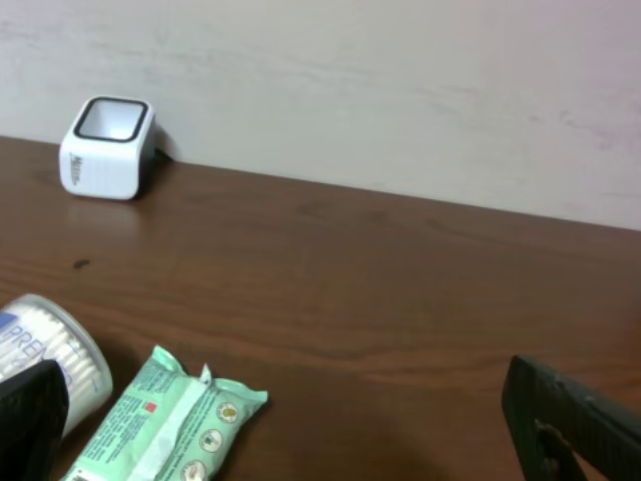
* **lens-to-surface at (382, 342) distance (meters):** 0.36
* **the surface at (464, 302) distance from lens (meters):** 0.43
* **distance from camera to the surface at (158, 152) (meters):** 0.60
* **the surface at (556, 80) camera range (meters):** 0.56
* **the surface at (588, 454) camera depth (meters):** 0.07
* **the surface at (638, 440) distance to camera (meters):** 0.07
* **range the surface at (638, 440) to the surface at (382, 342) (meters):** 0.30
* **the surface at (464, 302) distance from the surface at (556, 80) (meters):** 0.32
